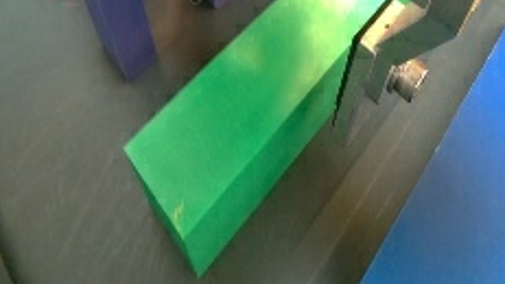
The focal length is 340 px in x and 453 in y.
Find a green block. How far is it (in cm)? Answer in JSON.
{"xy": [213, 154], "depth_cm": 12.6}
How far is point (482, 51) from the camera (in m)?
0.19
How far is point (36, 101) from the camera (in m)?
0.18
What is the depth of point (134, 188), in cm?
16.1
